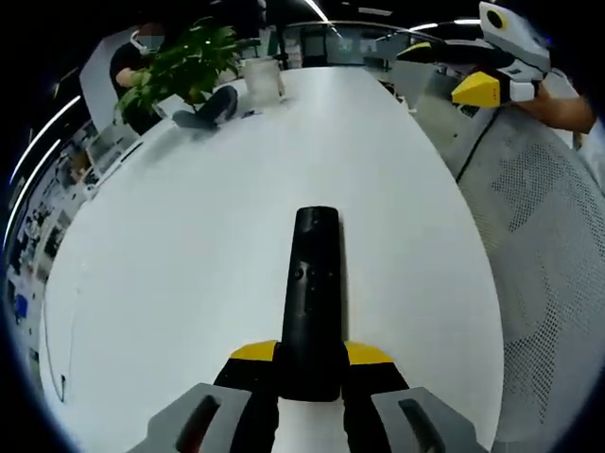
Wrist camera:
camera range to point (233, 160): 27.1 centimetres
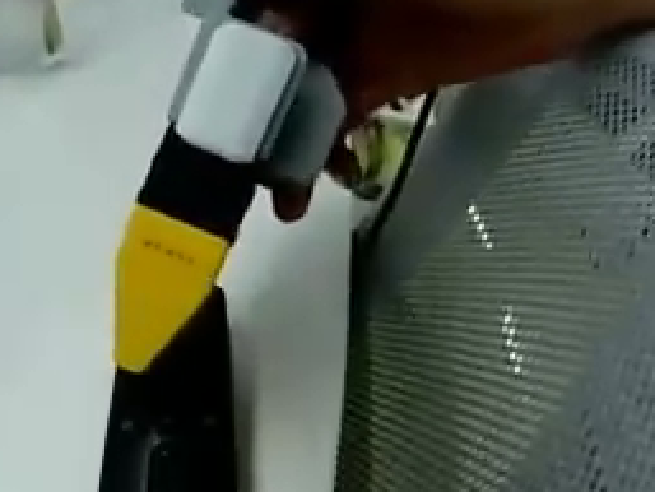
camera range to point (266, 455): 15.4 centimetres
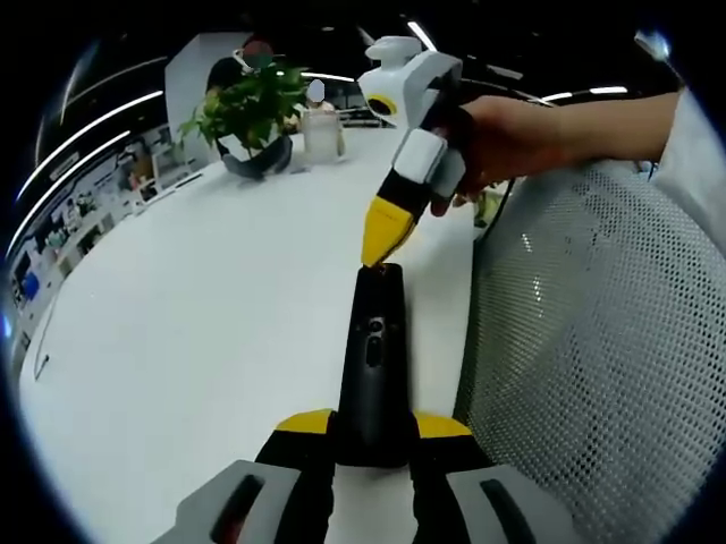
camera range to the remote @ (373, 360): 12.0 centimetres
